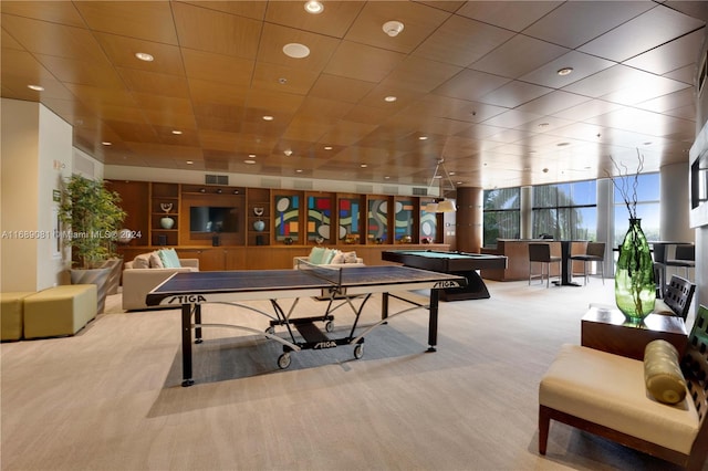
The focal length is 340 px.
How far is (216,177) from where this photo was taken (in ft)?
31.6

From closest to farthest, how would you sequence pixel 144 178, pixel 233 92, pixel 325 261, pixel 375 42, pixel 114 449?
pixel 114 449, pixel 375 42, pixel 233 92, pixel 325 261, pixel 144 178

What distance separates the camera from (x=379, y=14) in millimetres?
2607

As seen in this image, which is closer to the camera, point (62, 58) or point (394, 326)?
point (62, 58)

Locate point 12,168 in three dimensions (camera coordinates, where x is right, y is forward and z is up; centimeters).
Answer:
(-441, 439, 86)

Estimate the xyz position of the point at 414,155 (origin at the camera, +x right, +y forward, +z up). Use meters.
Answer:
(1.31, 7.38, 1.74)

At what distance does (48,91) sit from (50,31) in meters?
1.68

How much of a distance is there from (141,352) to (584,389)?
4.07 m

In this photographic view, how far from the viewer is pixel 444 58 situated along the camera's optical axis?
3250 millimetres

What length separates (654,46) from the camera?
9.70ft

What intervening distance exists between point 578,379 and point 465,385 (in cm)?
114

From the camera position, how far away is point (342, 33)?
286 centimetres

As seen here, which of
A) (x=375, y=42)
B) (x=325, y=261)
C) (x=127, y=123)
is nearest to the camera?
(x=375, y=42)

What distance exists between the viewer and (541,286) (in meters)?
8.42

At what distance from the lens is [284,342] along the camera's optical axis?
322cm

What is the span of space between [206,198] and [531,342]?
344 inches

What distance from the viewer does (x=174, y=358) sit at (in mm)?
3543

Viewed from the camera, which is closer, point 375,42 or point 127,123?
point 375,42

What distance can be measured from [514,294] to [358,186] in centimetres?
596

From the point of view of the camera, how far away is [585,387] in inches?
76.5

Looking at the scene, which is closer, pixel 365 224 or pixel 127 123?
pixel 127 123

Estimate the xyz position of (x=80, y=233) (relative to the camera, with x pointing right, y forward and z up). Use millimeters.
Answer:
(-4343, 5391, 26)

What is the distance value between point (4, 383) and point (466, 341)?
457cm
